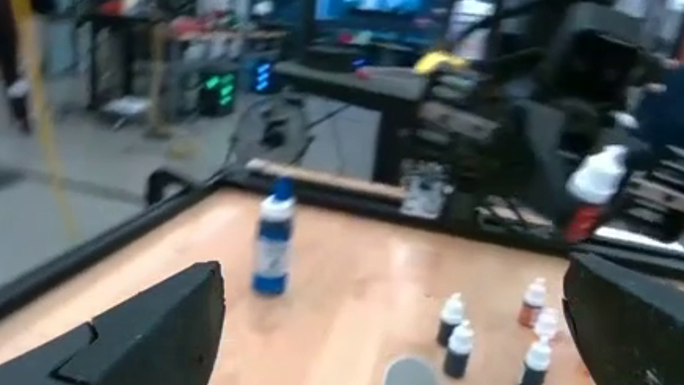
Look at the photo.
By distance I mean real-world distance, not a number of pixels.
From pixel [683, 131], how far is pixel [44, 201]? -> It's about 316.4 centimeters.
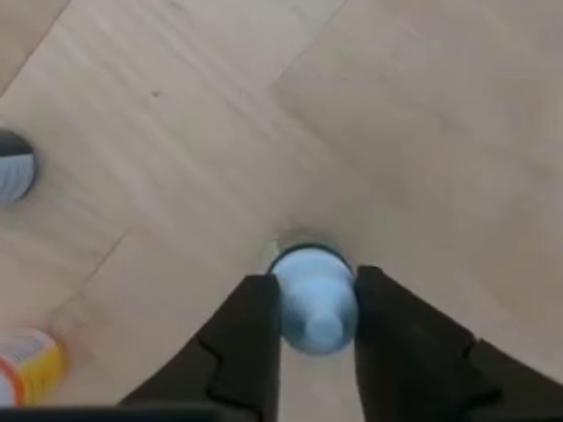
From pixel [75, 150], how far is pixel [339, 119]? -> It's about 6.6 centimeters.
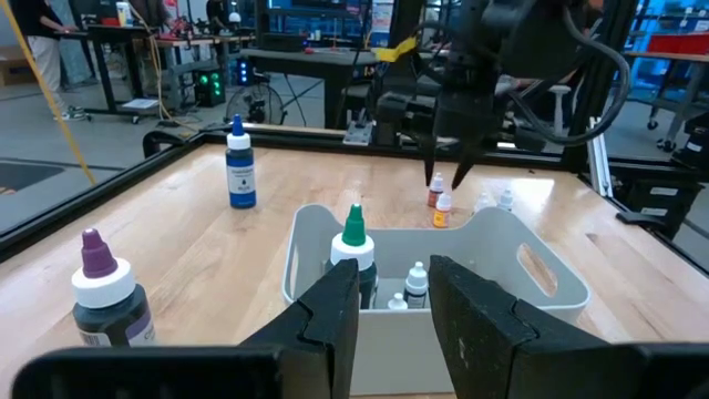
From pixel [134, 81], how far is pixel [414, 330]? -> It's about 426.5 centimeters.
